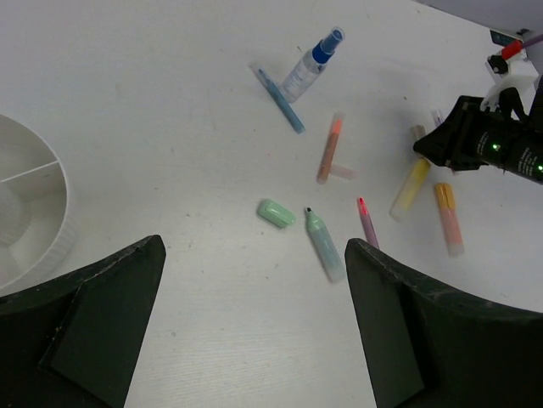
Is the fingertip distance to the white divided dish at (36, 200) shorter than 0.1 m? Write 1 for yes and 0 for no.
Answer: 0
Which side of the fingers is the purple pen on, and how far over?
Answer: Roughly 0.148 m right.
